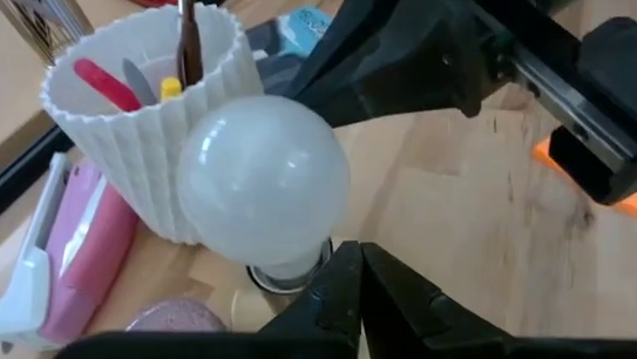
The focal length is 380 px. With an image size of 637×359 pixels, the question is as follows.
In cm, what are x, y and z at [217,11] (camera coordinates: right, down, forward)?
(-6.2, -10.4, 23.7)

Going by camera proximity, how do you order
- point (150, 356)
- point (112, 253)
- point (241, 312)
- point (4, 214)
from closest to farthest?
point (150, 356) → point (241, 312) → point (112, 253) → point (4, 214)

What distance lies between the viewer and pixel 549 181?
0.263 metres

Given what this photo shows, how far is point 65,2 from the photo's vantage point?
455 millimetres

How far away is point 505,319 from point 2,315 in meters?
0.288

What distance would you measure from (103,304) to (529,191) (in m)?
0.299

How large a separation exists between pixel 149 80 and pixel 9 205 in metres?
0.201

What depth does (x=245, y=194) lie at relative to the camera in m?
0.106

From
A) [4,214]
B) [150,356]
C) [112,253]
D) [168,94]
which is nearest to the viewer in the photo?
[150,356]

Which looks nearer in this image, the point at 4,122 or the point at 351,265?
the point at 351,265

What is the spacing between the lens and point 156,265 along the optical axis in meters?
0.265

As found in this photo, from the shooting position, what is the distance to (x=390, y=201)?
0.272 metres

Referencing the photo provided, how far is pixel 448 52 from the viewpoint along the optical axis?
126 millimetres

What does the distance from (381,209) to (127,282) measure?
18.5cm

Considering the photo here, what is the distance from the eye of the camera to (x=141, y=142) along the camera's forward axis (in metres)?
0.189

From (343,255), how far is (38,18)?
0.536m

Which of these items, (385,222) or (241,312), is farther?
(385,222)

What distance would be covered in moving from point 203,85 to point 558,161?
0.156 m

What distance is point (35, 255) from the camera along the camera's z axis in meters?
0.244

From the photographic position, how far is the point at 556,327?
0.201 m

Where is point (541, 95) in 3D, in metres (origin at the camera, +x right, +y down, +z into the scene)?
(0.070, -0.026, 0.121)

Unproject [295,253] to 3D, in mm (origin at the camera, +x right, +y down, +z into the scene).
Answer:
(-7, 23, 118)

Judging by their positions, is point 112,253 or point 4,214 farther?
point 4,214
